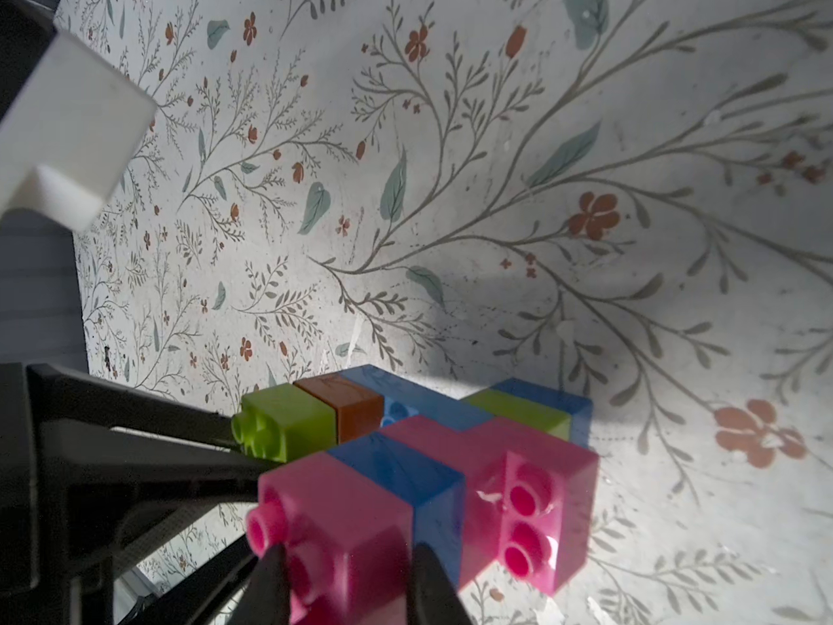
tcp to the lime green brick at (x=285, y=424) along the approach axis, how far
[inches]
1.7 in or so.

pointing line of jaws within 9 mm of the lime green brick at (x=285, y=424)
Nope.

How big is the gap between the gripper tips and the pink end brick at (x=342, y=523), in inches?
0.6 in away.

